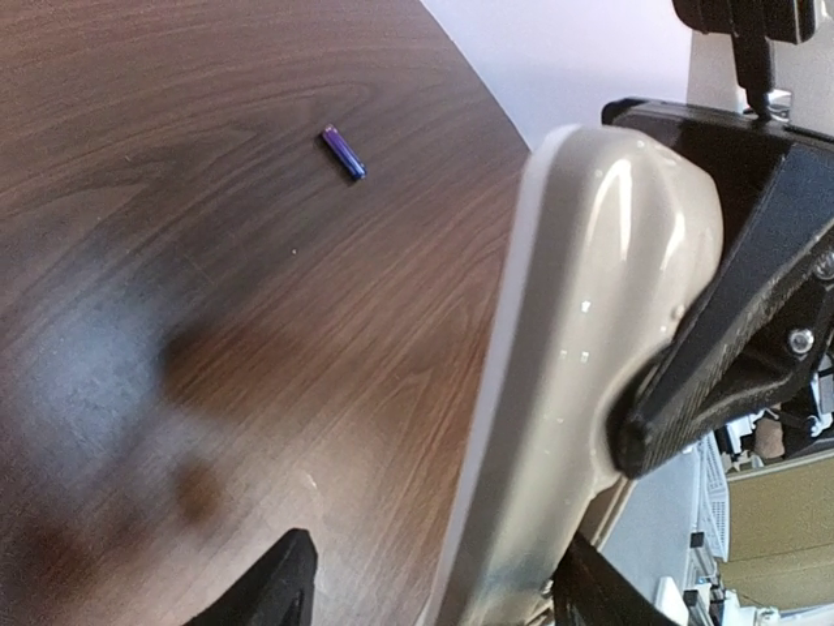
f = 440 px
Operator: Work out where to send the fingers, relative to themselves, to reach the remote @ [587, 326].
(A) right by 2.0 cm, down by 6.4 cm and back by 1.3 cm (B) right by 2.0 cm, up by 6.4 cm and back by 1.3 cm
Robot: B
